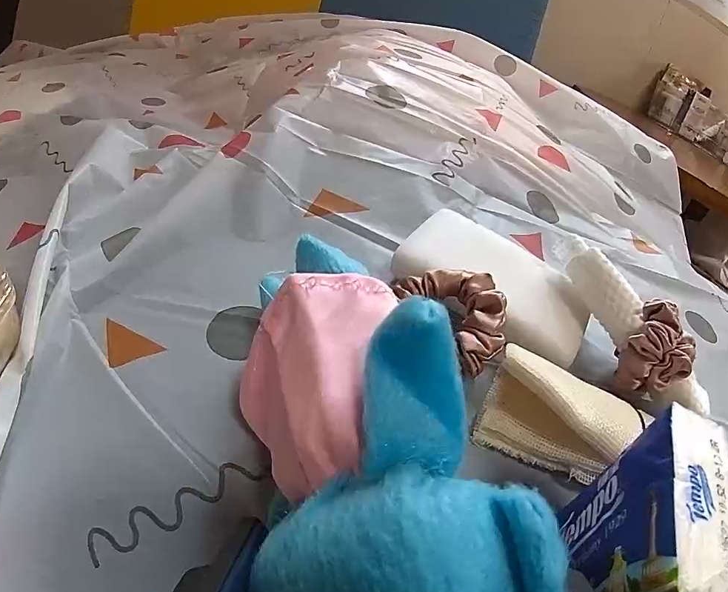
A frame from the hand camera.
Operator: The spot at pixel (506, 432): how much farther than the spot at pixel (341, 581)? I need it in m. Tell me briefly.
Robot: By about 0.091 metres.
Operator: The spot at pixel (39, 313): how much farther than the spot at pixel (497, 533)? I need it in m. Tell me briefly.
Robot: By about 0.093 metres.
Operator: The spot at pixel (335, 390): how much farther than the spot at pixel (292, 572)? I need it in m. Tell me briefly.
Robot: By about 0.032 metres.
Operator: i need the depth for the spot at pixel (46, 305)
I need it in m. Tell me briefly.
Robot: That's 0.171 metres.
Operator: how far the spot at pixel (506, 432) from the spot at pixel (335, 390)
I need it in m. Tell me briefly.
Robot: About 0.086 metres apart.
